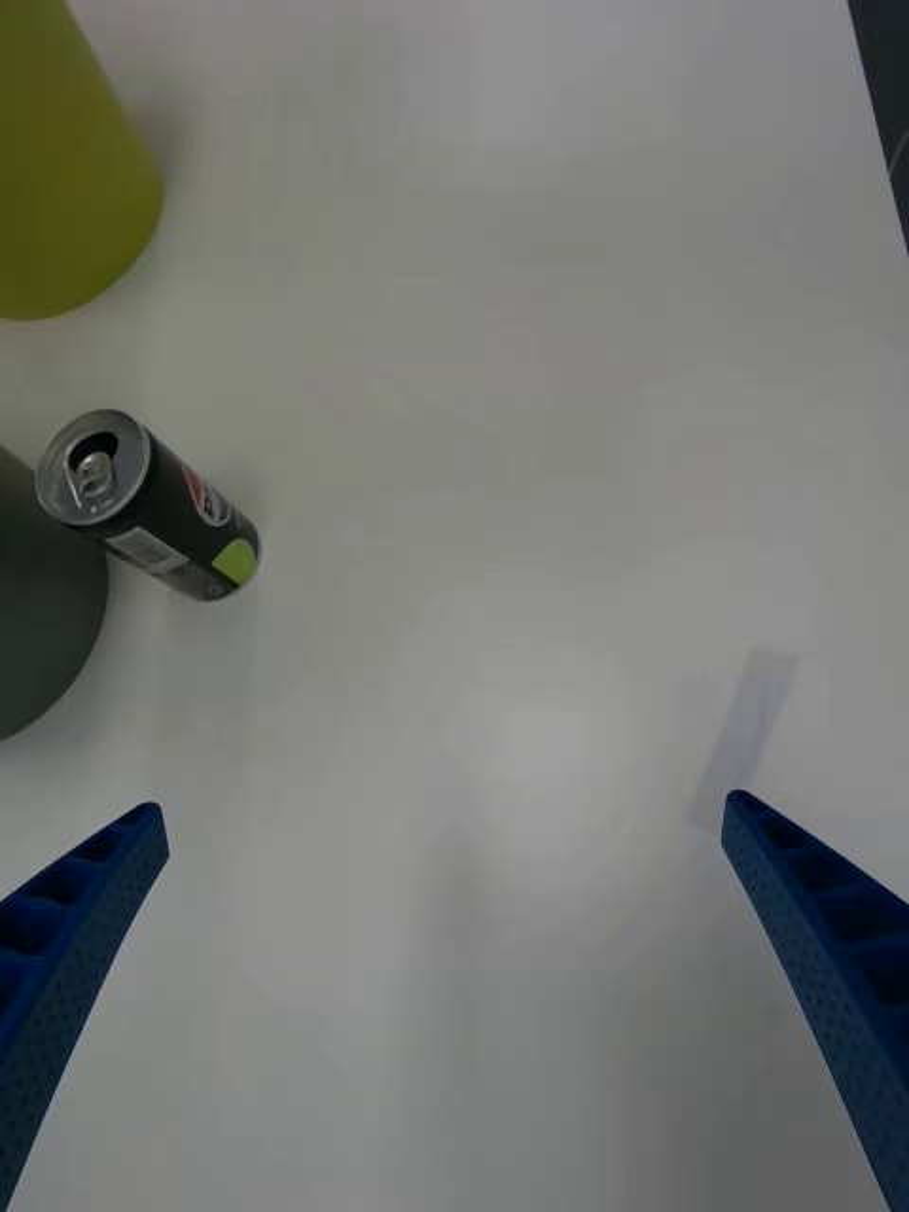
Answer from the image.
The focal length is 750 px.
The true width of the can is 4.9 cm.
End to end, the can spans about 11.2 cm.
